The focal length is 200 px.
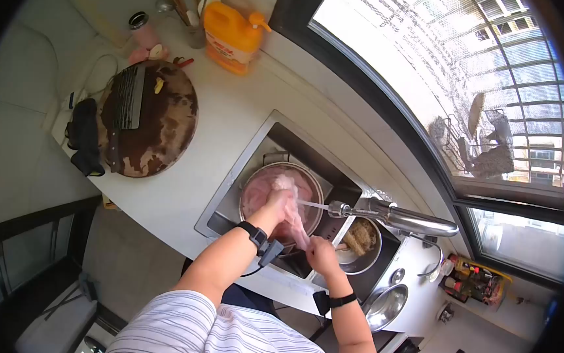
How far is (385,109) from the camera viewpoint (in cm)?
42.7

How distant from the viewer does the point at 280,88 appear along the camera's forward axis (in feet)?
1.707

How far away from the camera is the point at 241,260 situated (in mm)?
382

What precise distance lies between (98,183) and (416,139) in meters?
0.923

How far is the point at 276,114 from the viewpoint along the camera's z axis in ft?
1.806

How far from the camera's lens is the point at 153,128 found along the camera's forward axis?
0.433m

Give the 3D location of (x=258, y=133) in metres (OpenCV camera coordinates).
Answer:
(-0.063, -0.116, 0.541)

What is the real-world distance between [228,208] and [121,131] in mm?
460

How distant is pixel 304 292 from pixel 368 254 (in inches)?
13.06

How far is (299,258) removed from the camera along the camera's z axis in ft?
2.379

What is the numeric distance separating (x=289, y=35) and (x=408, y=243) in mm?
877

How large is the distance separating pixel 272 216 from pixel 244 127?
246mm

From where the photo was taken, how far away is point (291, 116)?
21.62 inches

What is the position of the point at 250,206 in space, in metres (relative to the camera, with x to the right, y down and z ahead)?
(-0.114, 0.110, 0.728)

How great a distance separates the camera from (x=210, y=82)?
48.5cm

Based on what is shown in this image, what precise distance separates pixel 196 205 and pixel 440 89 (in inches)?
36.44

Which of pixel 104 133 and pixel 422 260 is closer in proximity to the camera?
pixel 104 133

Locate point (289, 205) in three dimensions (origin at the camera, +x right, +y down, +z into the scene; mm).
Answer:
(19, 77, 531)

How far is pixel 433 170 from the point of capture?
0.473 metres
